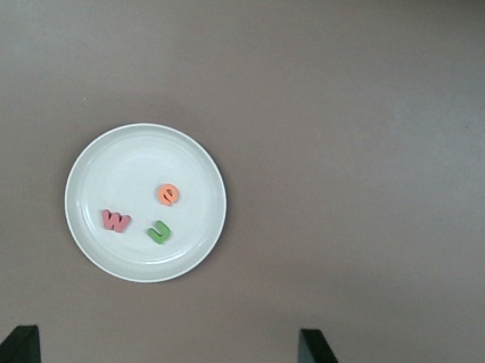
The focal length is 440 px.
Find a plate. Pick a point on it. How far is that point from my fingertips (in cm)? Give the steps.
Where the fingertips would meet: pixel (173, 338), depth ≈ 16.4 cm
Plate: pixel (120, 173), depth ≈ 55.7 cm
Forward = object depth − fingertip depth = 55.7 − 16.4 = 39.3 cm
Right of the fingertips ≈ -9.3 cm
Down from the fingertips ≈ -6.6 cm
Straight-line distance = √(forward² + right² + down²) = √(39.3² + (-9.3)² + (-6.6)²) = 40.9 cm
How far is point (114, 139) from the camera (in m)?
0.543
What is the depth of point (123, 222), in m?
0.562
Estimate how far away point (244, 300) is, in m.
0.579
